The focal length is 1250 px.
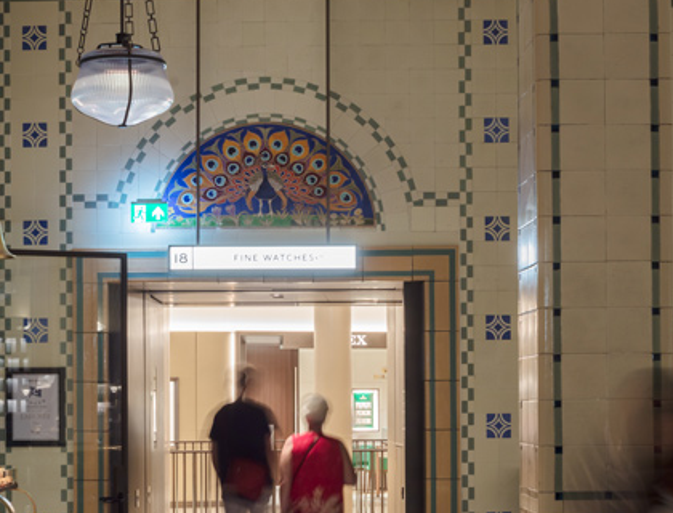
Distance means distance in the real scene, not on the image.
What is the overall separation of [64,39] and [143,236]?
1.50 meters

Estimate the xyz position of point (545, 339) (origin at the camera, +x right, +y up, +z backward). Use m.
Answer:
(0.79, -0.31, -4.80)

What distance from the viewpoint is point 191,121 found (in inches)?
348

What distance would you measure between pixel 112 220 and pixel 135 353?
1.01m

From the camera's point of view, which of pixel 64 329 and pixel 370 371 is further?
pixel 370 371

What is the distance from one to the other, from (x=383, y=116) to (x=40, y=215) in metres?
2.51

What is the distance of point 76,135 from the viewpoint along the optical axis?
8751mm

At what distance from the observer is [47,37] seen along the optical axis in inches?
346

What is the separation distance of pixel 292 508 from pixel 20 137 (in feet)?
11.2

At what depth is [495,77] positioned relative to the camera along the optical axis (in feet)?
29.5

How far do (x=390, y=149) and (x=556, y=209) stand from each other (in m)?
4.14

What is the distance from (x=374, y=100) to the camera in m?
8.90

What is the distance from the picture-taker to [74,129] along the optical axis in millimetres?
8760

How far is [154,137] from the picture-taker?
8.81 meters

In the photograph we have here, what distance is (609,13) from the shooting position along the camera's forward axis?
16.1 ft

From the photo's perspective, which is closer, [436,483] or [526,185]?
[526,185]

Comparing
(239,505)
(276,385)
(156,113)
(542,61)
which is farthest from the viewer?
(276,385)

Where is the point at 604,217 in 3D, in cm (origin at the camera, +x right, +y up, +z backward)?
(102, 15, -483)

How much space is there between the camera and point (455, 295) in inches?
349

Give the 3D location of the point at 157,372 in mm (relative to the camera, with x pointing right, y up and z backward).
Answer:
(-1468, -955, -10231)

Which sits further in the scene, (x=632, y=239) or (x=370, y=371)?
(x=370, y=371)

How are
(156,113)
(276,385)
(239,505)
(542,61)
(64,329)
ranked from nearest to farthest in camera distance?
(542,61), (156,113), (64,329), (239,505), (276,385)

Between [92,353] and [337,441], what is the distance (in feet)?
7.07
